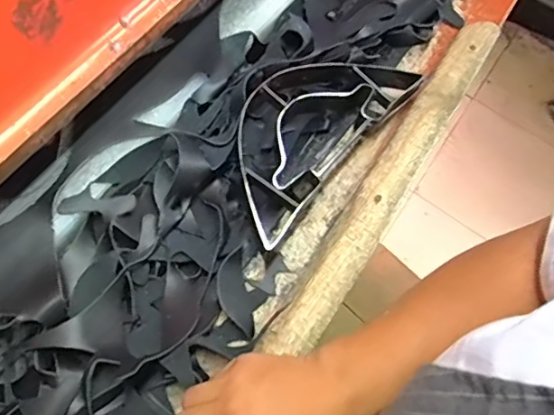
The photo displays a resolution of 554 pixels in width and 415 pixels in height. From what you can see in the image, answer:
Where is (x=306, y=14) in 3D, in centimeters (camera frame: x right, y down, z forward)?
(3.3, -22.7, 61.9)

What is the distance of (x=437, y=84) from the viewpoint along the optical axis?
0.578 meters

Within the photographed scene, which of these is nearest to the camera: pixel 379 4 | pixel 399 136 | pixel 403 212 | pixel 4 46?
pixel 4 46

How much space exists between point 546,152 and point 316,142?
160.0cm

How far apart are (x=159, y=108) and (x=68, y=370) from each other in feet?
0.839

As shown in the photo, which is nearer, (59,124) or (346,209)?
(59,124)

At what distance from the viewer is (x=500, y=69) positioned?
6.616ft

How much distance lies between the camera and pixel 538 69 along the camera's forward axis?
6.645 ft

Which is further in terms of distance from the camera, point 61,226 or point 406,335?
point 61,226

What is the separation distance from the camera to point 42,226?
44.4 cm

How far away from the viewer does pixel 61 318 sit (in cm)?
41.8

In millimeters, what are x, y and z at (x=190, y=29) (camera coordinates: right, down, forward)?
(-96, -195, 565)

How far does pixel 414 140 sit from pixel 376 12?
174 millimetres

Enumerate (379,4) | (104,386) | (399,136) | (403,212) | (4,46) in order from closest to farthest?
(4,46)
(104,386)
(399,136)
(379,4)
(403,212)

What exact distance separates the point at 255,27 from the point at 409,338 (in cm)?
37.6

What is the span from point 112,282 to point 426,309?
253mm

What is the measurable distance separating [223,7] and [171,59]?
0.095 meters

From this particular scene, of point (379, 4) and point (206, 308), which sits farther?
point (379, 4)

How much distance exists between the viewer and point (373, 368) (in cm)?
36.7

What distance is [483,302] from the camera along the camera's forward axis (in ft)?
1.251

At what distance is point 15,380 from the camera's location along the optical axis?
0.422m

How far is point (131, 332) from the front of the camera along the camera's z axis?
0.447m

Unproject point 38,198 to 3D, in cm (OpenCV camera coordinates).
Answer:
(-21.1, -0.8, 45.1)
